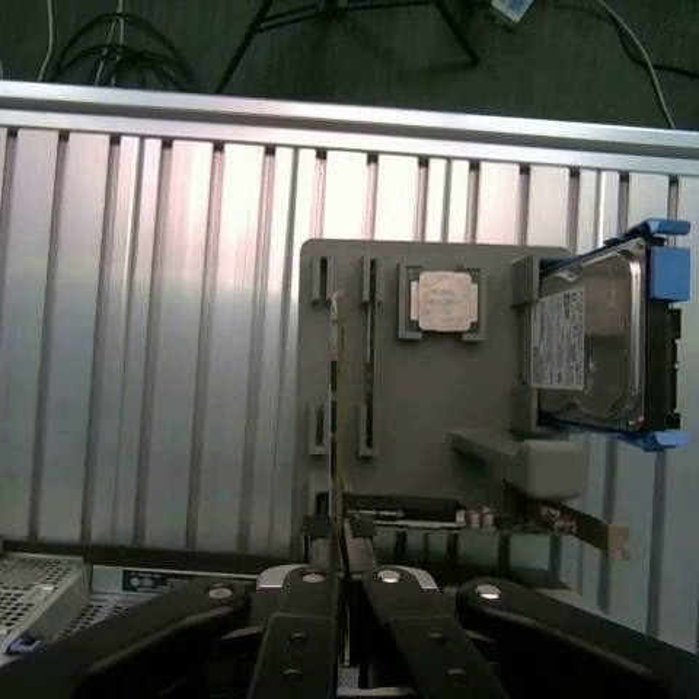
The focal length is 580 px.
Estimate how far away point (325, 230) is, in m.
0.443
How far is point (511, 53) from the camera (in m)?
1.329
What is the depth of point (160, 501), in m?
0.432
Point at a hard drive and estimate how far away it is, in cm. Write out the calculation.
Position in the image: (605, 334)
Edges: (601, 428), (615, 240)
Size in pixels = sqrt((615 - 601)^2 + (428 - 240)^2) = 189 px
Physical size: about 10.6 cm
Depth = focal length * physical size / size in pixels = 580 * 10.6 / 189 = 32.5 cm
